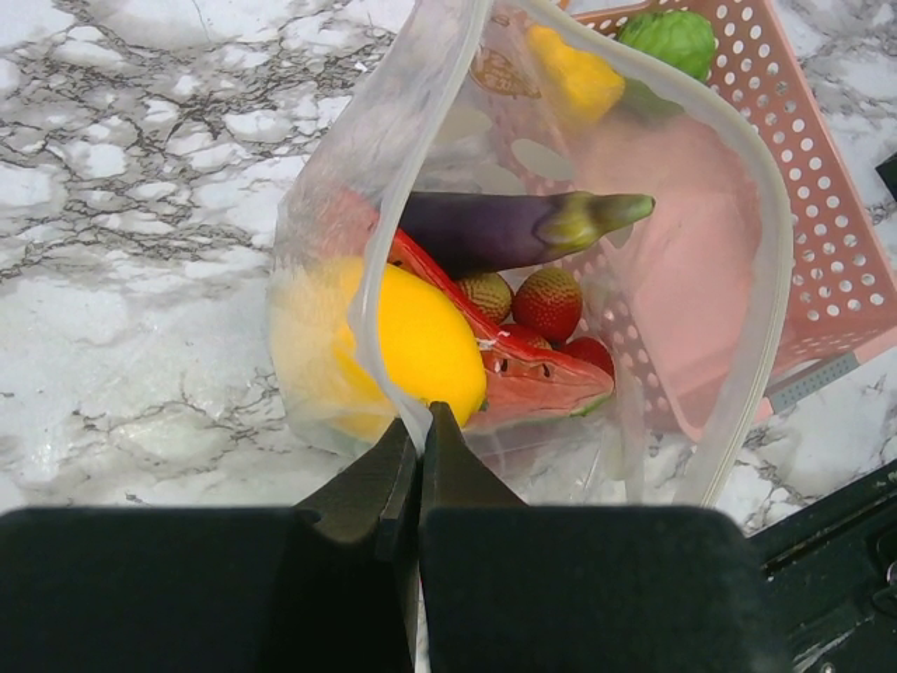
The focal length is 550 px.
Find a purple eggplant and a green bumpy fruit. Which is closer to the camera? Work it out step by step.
Purple eggplant: pixel (471, 232), depth ≈ 24.5 cm
Green bumpy fruit: pixel (677, 38), depth ≈ 36.7 cm
Depths: 24.5 < 36.7
Closer to the camera: purple eggplant
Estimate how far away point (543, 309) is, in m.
0.280
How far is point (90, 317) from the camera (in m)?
0.299
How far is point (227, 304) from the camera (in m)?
0.321
